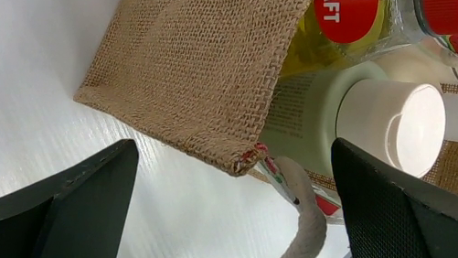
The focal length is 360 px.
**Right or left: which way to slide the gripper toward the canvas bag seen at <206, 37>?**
For the canvas bag seen at <206, 37>, it's left.

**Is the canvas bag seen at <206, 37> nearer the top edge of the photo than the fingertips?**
Yes.

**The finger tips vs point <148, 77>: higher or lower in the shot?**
The finger tips are lower in the shot.

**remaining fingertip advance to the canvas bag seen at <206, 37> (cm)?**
Still 3.0 centimetres.

